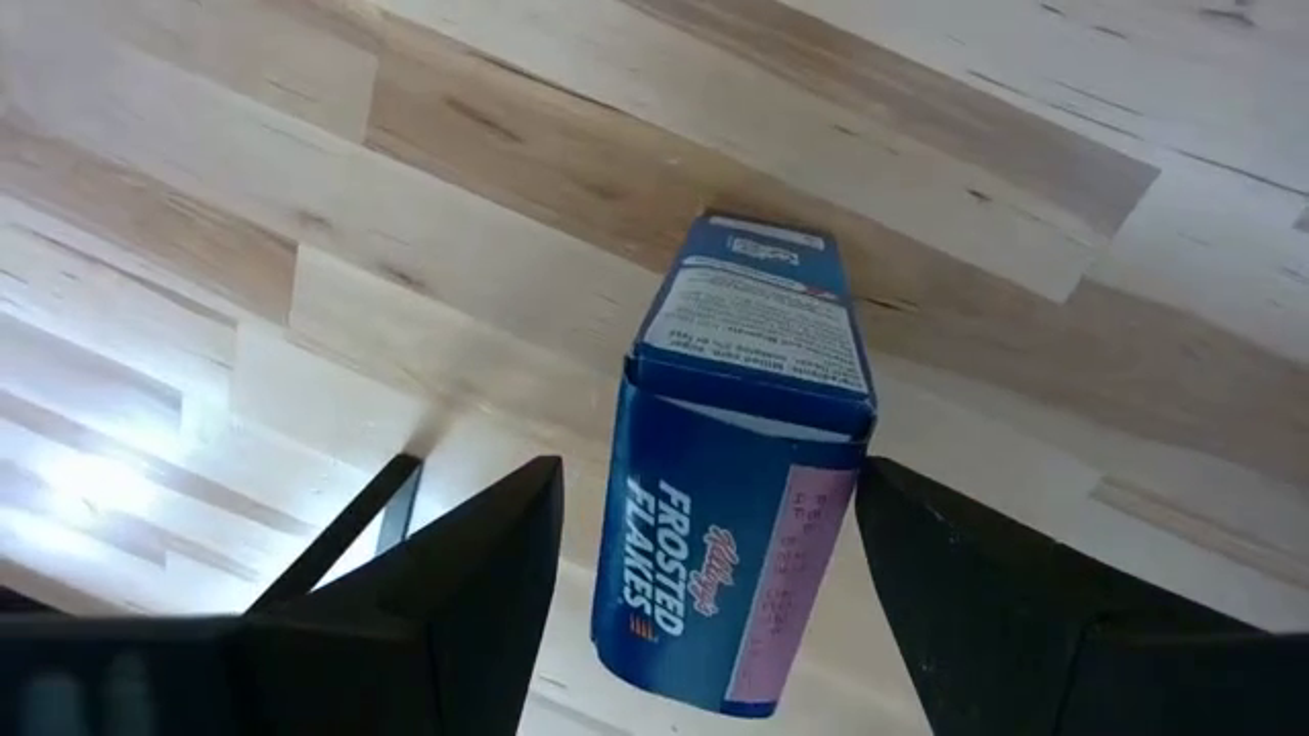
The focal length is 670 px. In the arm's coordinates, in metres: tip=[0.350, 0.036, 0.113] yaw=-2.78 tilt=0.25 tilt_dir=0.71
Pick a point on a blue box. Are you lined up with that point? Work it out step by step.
Blue box: pixel (747, 401)
Spot straight below the gripper: (719, 488)
Gap right in the picture ≈ 0.004 m
Gap up in the picture ≈ 0.017 m
Picture right, in the arm's axes = (cos(yaw), sin(yaw)) = (cos(-2.78), sin(-2.78)) = (-0.935, -0.354)
Picture up, in the arm's axes = (-sin(yaw), cos(yaw)) = (0.354, -0.935)
Move = gap right × picture right + gap up × picture up = 0.004 × (-0.935, -0.354) + 0.017 × (0.354, -0.935) = (0.002, -0.017) m
Goal = tip + move = (0.350, 0.036) + (0.002, -0.017) = (0.352, 0.019) m
Distance to move = √(0.002² + (-0.017)²) = 0.017 m
Lined up (within 0.02 m)? 0.017 < 0.02, so yes
